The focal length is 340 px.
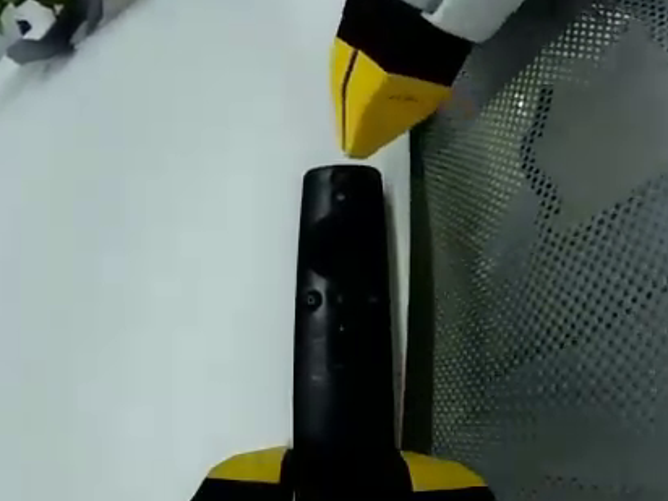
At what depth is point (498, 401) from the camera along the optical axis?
12.5 cm

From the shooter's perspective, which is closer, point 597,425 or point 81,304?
point 597,425

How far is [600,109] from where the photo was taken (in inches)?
3.90

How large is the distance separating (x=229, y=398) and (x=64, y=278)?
0.13 m

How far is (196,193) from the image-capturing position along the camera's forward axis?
17.6 centimetres

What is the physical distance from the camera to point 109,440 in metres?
0.12

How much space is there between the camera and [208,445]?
0.393 feet

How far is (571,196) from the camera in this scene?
0.372 ft

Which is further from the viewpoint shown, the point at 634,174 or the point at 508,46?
the point at 508,46

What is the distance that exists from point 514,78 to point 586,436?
164 mm

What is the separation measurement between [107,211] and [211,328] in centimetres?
10.9

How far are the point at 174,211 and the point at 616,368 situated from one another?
0.22 m

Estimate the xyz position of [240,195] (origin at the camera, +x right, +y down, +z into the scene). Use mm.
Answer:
(-48, -29, 173)

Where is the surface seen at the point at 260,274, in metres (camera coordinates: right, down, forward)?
(-0.033, 0.011, 0.152)

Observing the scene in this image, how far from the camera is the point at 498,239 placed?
0.476ft

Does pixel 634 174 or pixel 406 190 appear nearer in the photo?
pixel 634 174

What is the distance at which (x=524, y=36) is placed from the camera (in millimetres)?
128
